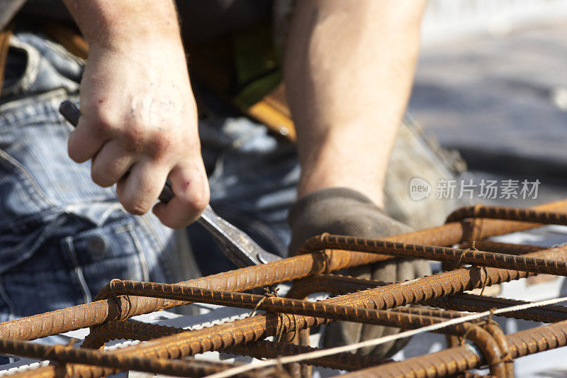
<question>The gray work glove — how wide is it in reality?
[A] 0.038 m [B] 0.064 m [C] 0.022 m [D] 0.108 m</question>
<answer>D</answer>
